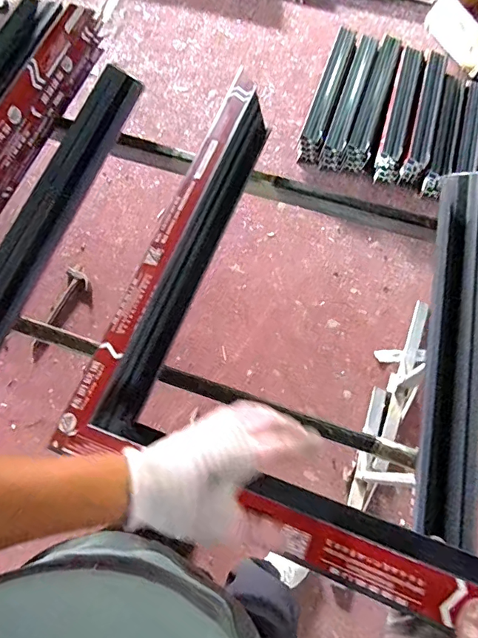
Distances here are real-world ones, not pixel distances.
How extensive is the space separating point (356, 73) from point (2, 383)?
69.64 inches

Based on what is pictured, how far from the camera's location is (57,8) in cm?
68.8

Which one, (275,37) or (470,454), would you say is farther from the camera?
(275,37)

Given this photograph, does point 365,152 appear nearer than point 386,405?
No

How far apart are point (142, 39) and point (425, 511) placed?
2.204 meters

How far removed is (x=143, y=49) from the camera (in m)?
1.994

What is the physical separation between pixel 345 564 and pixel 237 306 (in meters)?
1.205

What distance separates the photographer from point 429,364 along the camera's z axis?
0.571 meters

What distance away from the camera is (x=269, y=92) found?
6.189 ft

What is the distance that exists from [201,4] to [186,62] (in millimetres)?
384

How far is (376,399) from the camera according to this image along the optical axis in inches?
55.93

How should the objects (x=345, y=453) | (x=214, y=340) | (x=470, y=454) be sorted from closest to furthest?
1. (x=470, y=454)
2. (x=345, y=453)
3. (x=214, y=340)

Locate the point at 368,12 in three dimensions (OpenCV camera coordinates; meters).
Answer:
(0.591, -1.396, 2.020)

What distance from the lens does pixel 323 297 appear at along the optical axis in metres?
1.550

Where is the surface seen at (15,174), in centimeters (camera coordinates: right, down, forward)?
(-35.0, -22.6, 69.3)

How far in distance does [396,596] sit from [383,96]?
5.881ft

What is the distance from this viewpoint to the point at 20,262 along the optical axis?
2.117 feet

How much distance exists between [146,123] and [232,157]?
53.43 inches

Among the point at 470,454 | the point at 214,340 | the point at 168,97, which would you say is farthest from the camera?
the point at 168,97

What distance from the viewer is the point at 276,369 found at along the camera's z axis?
1.475 m

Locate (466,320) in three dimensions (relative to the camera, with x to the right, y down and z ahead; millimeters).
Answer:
(305, 2, 595)

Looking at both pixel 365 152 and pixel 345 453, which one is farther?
pixel 365 152

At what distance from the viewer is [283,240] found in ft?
5.343
